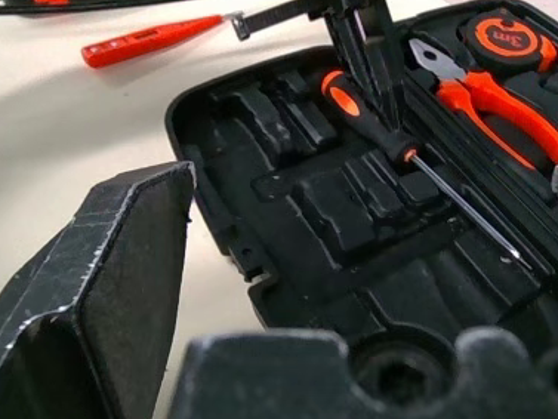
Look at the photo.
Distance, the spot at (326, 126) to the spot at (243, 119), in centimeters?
4.9

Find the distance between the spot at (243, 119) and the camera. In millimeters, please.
349

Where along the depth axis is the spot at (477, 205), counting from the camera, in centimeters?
29.8

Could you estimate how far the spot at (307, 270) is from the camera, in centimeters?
28.6

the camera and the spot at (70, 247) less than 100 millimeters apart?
yep

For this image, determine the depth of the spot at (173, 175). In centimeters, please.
9.3

